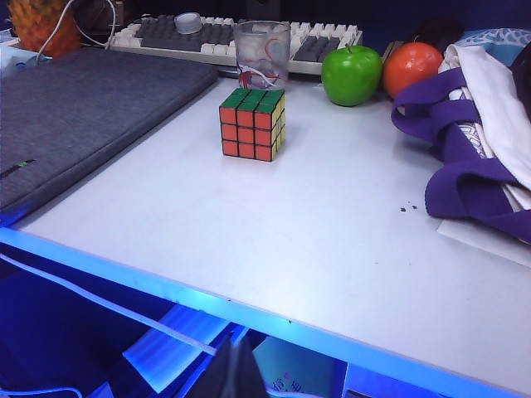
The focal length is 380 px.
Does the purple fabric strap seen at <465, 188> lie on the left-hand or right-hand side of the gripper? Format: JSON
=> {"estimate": "right"}
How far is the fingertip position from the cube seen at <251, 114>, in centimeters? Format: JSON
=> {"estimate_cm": 31.3}
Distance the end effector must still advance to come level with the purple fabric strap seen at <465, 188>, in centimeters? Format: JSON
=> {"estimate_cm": 20.7}
